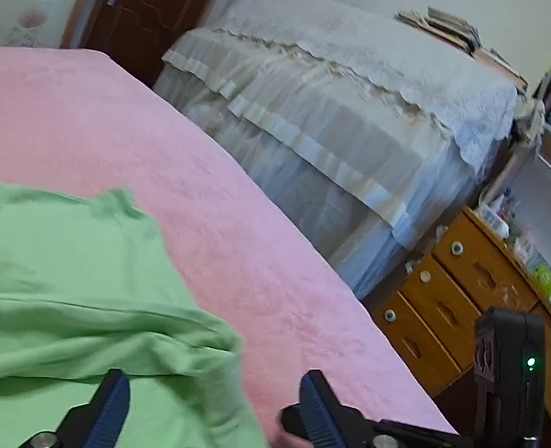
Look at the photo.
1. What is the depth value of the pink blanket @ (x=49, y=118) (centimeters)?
43.3
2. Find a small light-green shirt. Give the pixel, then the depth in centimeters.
(x=38, y=314), 13.8 cm
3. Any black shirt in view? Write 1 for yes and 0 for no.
0
